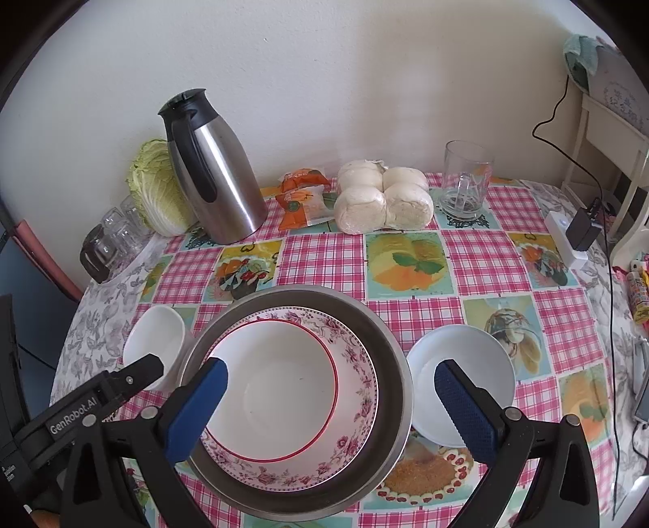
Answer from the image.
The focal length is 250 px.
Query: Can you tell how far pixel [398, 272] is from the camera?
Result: Pixel [398, 272] has a depth from the camera of 0.328 m.
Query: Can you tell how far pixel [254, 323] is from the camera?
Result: Pixel [254, 323] has a depth from the camera of 0.204 m.
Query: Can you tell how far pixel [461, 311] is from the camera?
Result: Pixel [461, 311] has a depth from the camera of 0.281 m.
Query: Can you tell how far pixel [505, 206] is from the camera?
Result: Pixel [505, 206] has a depth from the camera of 0.376 m.
